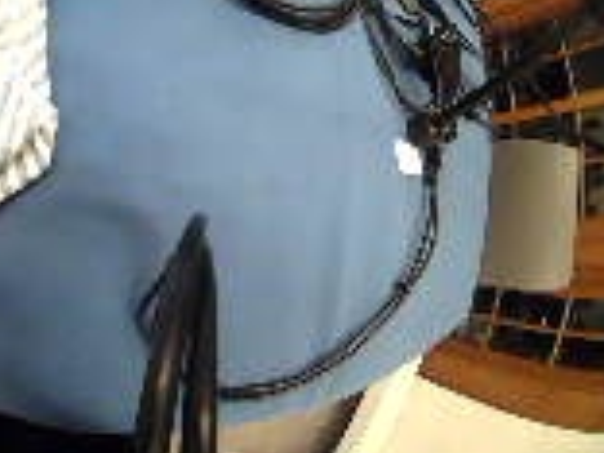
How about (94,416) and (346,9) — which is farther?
(346,9)

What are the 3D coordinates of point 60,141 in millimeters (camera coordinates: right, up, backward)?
(-124, 41, -117)

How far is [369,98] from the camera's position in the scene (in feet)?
0.777

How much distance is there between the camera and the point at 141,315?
0.150 m

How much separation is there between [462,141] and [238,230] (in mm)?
275

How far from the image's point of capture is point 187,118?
6.15 inches

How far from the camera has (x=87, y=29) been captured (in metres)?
0.116

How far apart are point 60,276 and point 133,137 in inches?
3.48

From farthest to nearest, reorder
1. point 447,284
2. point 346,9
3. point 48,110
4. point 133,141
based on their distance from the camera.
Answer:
point 447,284 > point 346,9 > point 133,141 > point 48,110

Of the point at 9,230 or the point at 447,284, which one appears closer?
the point at 9,230

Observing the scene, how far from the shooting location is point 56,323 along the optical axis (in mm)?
125

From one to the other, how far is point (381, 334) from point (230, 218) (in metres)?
0.167

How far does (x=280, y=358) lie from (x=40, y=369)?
5.89 inches

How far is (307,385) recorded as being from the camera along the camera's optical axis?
219 mm

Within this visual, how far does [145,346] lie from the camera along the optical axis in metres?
0.154

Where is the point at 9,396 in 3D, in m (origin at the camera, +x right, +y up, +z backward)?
(-0.152, -0.116, -0.110)

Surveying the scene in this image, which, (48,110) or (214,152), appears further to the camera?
(214,152)

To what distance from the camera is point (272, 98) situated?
0.187 metres

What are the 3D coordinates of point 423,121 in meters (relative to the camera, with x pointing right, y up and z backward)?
(0.112, 0.085, -0.257)

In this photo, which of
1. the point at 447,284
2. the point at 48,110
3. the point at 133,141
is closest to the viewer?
the point at 48,110

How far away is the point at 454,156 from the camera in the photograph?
1.014 ft

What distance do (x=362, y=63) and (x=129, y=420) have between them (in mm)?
308

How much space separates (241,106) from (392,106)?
143 millimetres
